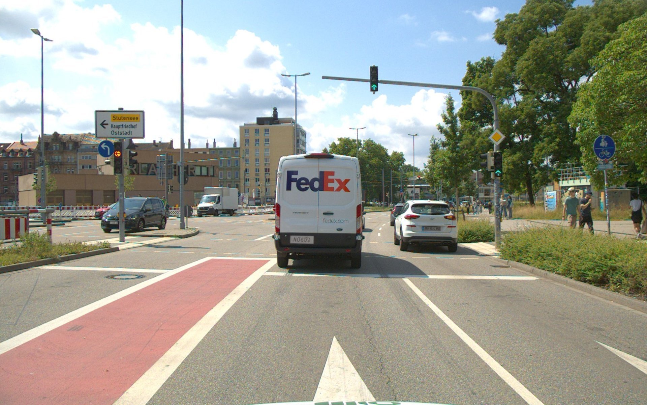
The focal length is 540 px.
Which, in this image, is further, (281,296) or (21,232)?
(21,232)

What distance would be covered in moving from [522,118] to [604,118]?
31.6m

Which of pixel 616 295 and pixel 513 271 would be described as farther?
pixel 513 271

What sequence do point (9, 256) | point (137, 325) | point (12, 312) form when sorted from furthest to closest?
point (9, 256)
point (12, 312)
point (137, 325)

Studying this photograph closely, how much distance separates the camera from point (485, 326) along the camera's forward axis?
6.87 m

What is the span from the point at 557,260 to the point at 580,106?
10.5 meters

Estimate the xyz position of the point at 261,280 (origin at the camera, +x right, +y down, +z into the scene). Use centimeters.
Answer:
(-131, 151, 1061)

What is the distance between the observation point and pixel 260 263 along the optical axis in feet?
44.2

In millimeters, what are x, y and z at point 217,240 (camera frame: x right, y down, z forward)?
(-4349, 1533, 21257)

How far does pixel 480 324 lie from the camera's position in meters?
6.93

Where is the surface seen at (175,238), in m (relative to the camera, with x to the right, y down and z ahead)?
(-6.17, 1.51, 21.81)

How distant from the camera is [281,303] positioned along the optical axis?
8.24 metres

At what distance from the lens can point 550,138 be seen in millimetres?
46837

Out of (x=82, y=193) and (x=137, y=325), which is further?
(x=82, y=193)

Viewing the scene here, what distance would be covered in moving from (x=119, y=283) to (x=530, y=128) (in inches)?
1847

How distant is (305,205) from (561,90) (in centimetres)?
4727

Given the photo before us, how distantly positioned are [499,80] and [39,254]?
152ft

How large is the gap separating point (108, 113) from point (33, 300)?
1254cm

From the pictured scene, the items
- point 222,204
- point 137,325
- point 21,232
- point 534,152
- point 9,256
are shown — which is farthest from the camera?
point 222,204

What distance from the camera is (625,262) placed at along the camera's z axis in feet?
30.3

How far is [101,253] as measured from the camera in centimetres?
1524

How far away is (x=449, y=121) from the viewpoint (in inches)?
1097

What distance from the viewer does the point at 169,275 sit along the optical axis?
11.1 metres
